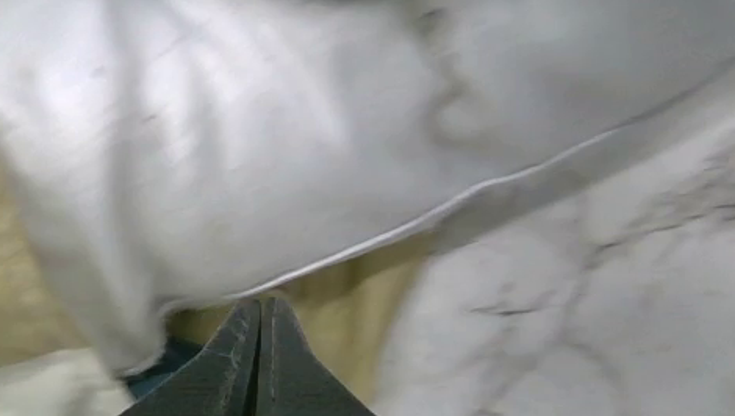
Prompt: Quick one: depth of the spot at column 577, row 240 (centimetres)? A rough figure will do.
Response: 27 centimetres

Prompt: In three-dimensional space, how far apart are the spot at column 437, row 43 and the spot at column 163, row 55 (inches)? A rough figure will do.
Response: 3 inches

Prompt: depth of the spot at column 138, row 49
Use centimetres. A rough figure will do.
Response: 16 centimetres

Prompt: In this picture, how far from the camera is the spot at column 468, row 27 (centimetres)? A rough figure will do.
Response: 18 centimetres

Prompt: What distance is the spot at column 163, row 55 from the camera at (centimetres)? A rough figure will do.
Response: 16 centimetres

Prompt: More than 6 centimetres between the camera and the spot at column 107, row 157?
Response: Yes

